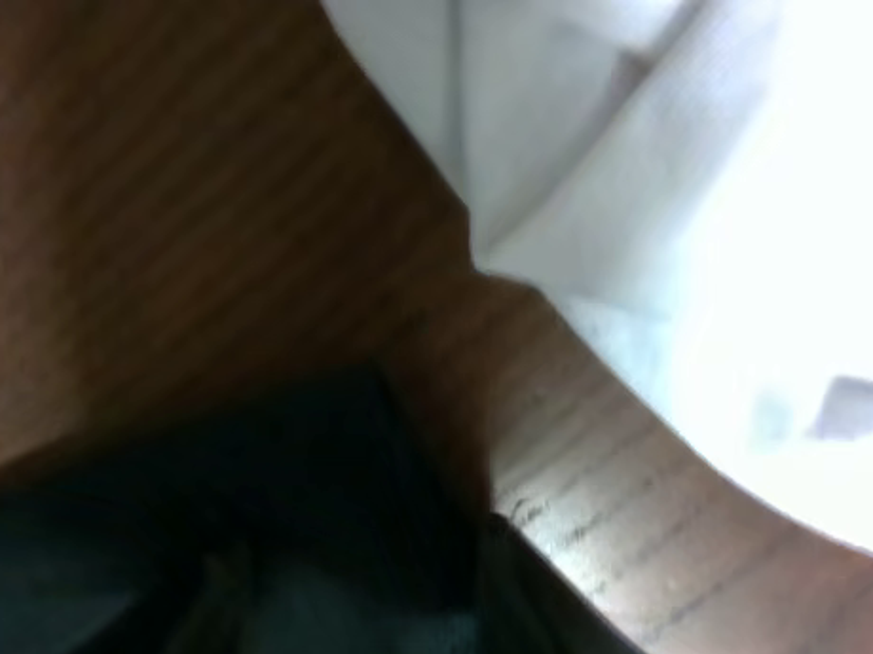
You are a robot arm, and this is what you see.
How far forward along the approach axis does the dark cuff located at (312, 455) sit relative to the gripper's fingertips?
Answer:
0.6 centimeters
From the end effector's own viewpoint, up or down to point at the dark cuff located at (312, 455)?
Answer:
up
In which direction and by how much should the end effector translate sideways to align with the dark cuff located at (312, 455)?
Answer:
left: 0.7 centimeters
